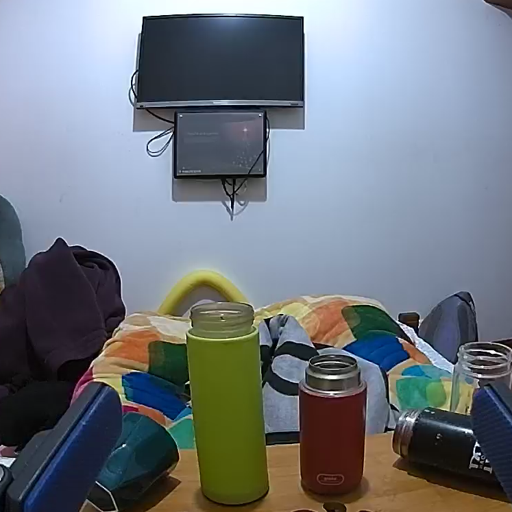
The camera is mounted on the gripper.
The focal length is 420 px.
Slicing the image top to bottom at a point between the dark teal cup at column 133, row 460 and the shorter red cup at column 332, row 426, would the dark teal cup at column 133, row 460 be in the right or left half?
left
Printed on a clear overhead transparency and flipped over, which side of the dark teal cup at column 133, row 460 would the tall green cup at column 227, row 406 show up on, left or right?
left
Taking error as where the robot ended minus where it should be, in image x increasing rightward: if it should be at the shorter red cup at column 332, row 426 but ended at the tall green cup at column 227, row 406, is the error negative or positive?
negative
